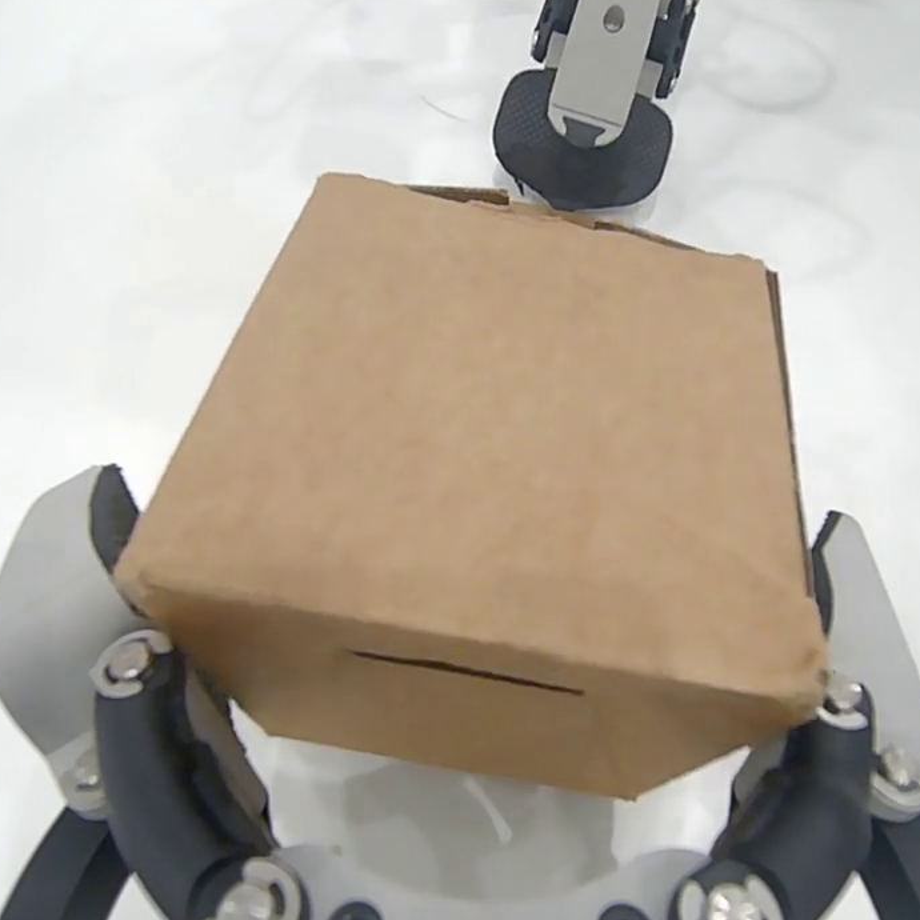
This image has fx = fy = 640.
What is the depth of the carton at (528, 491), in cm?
8.5
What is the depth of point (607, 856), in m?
0.136
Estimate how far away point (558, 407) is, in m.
0.090
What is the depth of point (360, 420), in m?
0.087
